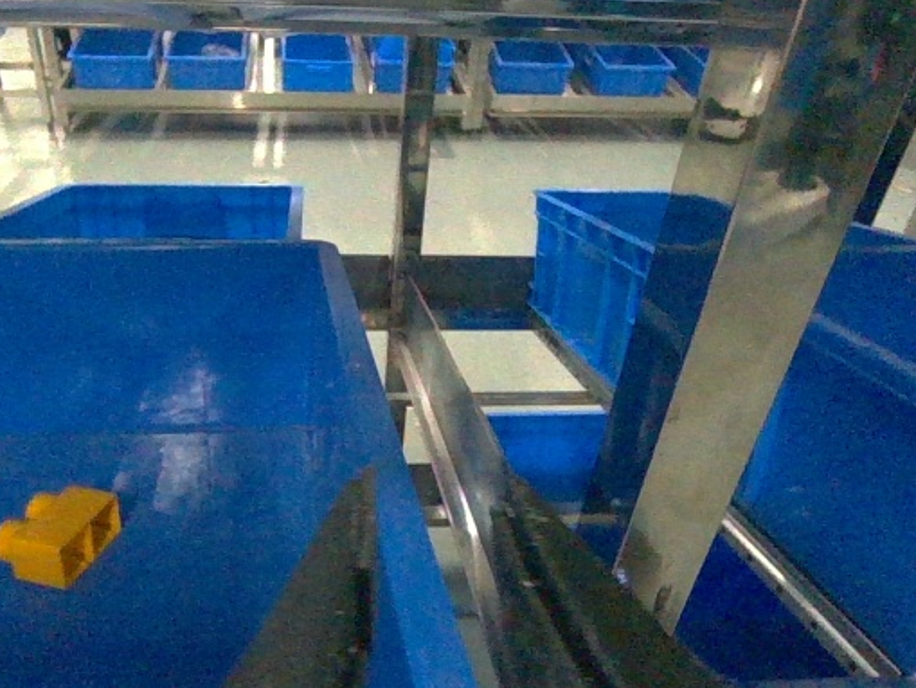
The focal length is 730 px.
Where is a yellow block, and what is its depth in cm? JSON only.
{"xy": [60, 534], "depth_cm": 45.2}
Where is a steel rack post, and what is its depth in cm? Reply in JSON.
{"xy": [729, 258], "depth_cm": 21.6}
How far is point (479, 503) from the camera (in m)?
0.567
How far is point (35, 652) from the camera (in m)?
0.417
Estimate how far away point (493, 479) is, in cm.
53.5
